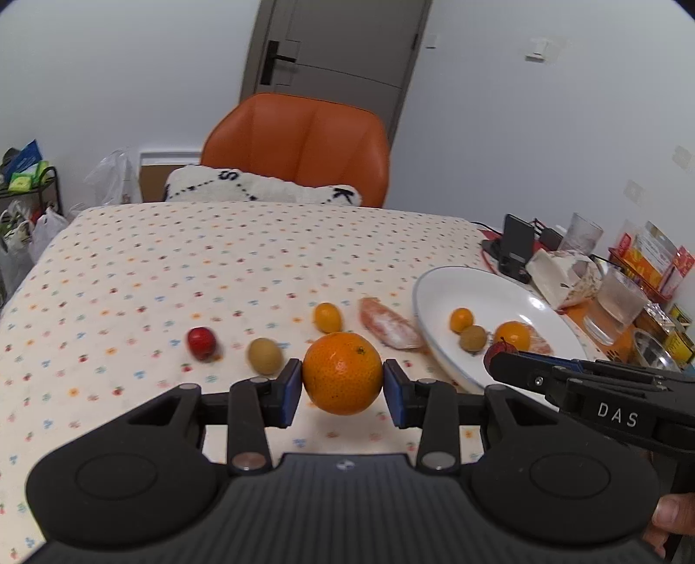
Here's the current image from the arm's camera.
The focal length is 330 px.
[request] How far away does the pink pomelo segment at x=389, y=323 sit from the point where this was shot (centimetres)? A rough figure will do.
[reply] 28 centimetres
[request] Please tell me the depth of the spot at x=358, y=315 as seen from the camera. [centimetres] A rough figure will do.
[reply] 31 centimetres
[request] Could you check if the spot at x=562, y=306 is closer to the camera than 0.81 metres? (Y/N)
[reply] Y
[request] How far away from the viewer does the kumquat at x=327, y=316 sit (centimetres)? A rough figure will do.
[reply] 27 centimetres
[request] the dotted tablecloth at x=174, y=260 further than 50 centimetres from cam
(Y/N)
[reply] N
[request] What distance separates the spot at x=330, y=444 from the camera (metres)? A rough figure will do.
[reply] 0.19 metres
